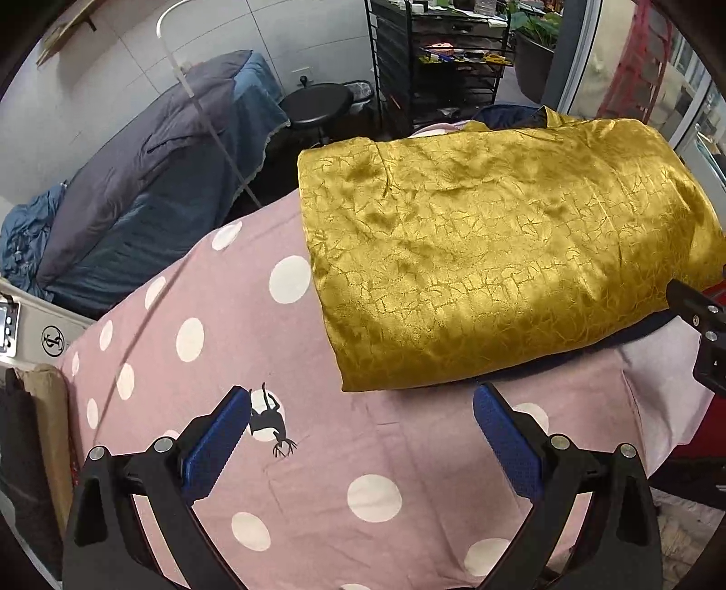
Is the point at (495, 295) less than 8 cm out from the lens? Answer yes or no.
No
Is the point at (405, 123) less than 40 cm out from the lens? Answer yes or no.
No
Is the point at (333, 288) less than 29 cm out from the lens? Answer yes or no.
Yes
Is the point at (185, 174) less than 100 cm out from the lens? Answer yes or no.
Yes
